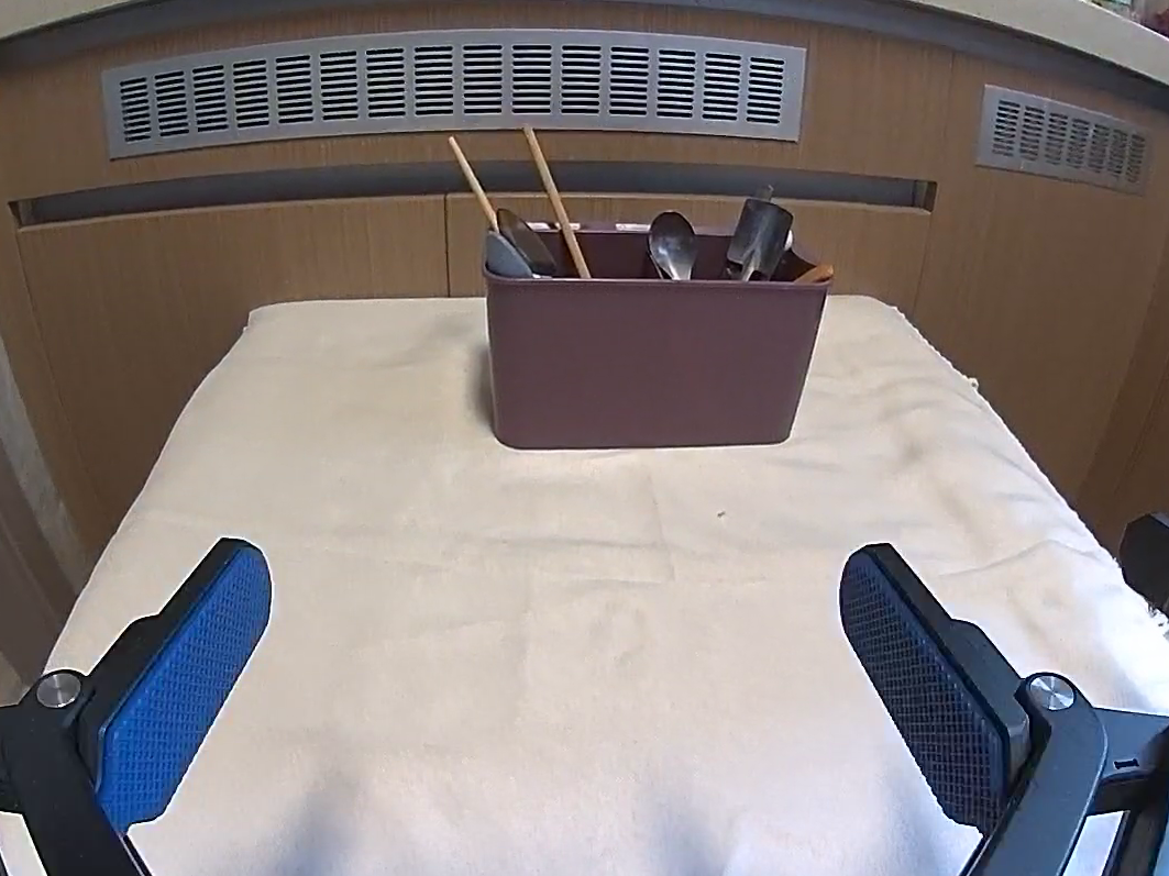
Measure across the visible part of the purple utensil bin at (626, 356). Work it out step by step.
Actual span ≈ 17.7 cm
Edges: (489, 338), (816, 334)
Span in pixels = √((816 − 489)² + (338 − 334)²) = 327 px
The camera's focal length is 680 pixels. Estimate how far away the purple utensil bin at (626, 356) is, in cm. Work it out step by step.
Distance = focal length × actual span ÷ span in pixels = 680 × 17.7 ÷ 327 = 36.8 cm
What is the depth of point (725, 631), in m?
0.26
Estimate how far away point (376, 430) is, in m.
0.39
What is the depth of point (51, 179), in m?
0.48
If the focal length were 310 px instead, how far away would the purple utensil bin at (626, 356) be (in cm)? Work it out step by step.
Distance = focal length × actual span ÷ span in pixels = 310 × 17.7 ÷ 327 = 16.8 cm
